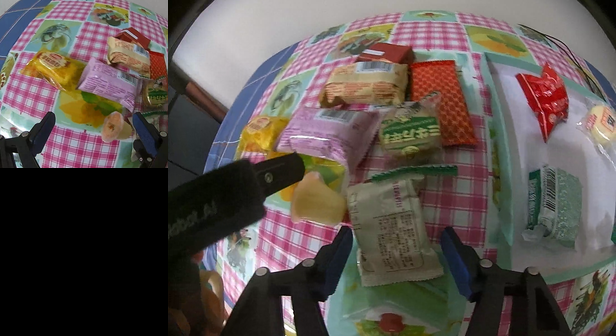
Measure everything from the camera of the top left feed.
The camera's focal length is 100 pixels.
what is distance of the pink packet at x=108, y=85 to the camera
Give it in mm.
140 millimeters
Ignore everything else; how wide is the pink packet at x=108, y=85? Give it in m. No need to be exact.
0.05 meters
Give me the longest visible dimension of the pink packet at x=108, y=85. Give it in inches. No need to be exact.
4 inches
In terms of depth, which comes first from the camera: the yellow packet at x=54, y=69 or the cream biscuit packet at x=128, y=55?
the yellow packet
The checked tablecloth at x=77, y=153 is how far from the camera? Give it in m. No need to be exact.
0.14 meters
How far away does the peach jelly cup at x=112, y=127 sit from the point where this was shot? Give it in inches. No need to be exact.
5 inches
